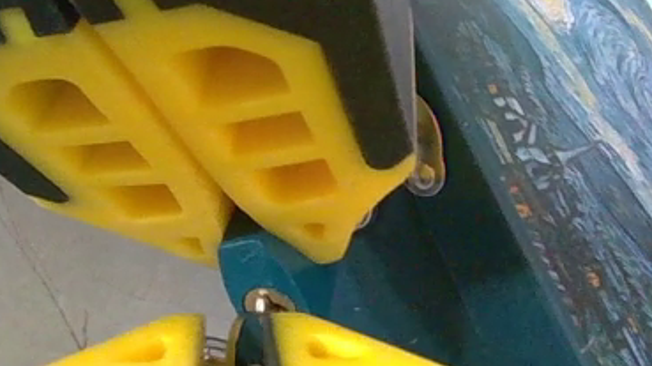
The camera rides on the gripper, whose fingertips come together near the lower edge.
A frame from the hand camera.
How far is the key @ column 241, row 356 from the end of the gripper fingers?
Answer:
4 mm
